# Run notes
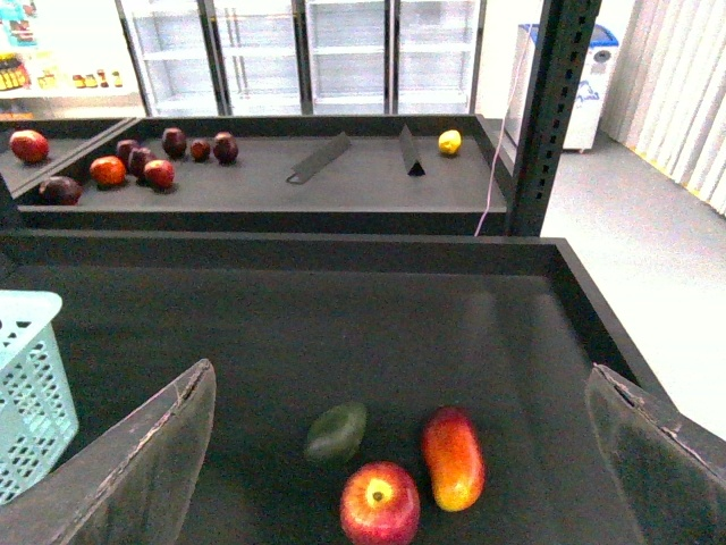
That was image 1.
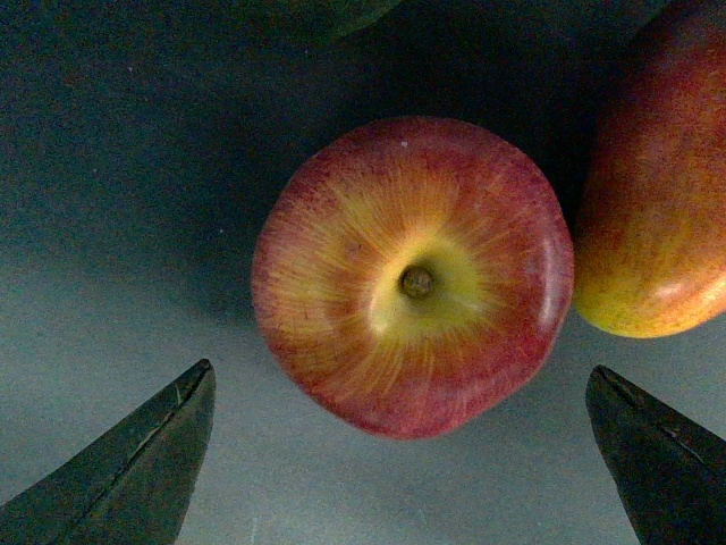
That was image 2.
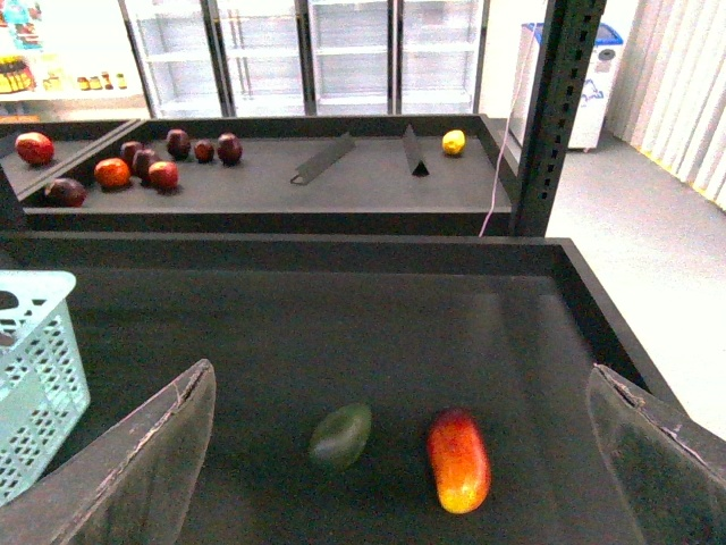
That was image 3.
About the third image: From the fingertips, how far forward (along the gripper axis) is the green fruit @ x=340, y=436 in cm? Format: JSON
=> {"answer_cm": 27.1}
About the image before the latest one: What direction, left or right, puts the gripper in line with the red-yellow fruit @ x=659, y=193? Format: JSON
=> {"answer": "right"}
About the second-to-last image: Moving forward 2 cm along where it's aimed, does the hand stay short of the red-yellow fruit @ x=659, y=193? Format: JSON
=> {"answer": true}
